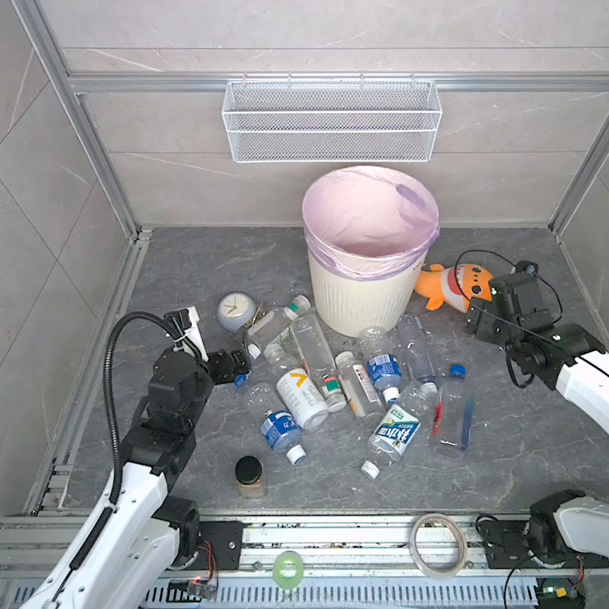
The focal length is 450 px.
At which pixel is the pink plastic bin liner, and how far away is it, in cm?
(362, 223), 102.9 cm
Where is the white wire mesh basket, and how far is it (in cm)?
(258, 128), 95.2 cm
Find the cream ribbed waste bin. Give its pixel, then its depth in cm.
(344, 303), 90.0 cm
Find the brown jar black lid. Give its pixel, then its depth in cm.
(247, 470), 73.8 cm
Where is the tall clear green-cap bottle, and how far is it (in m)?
(307, 332), 1.014 m
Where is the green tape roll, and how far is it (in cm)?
(288, 567), 73.8 cm
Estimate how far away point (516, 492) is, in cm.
81.2
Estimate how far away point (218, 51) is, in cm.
88.9
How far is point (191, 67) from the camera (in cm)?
91.7
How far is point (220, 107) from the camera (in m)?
0.86
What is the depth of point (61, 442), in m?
0.91
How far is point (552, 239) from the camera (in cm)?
123.8
